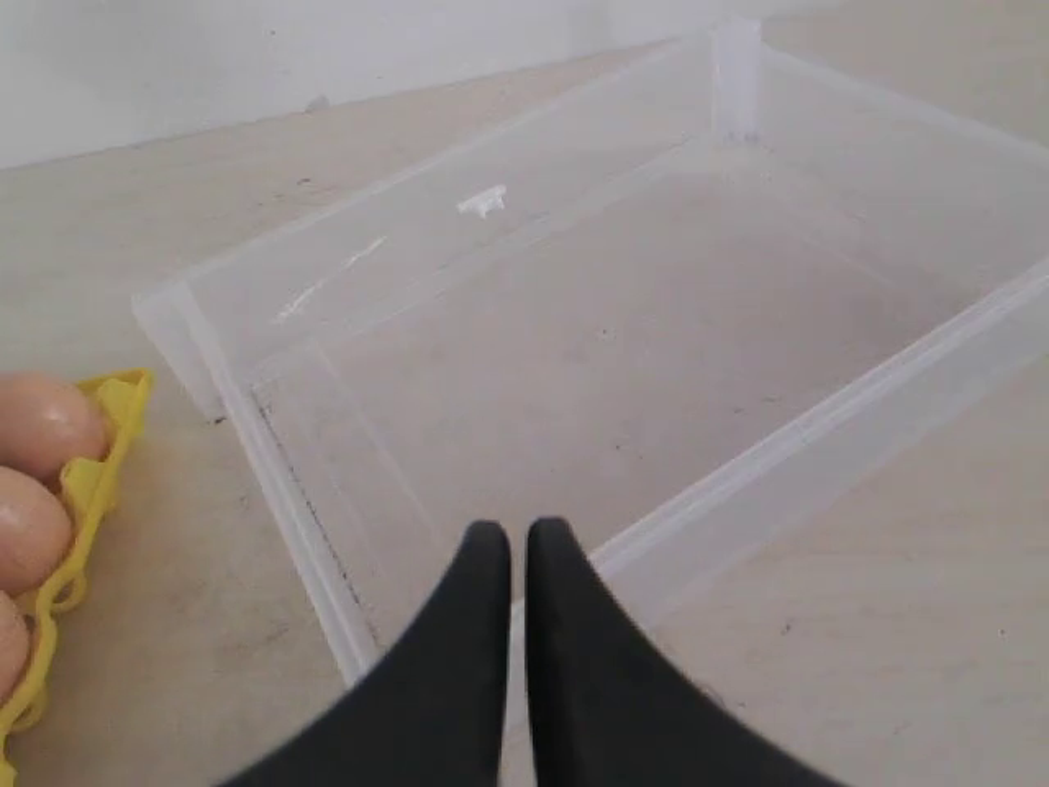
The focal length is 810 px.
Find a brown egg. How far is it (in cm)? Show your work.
Position in the image: (35, 520)
Edge pixels: (36, 481), (36, 587)
Apparent size = 587 - 481 = 106 px
Physical size ≈ 3.9 cm
Distance from the camera = focal length * physical size / apparent size = 810 * 3.9 / 106 = 29.8 cm
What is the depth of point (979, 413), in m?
0.307
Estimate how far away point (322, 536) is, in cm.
32.7
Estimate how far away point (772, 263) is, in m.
0.398
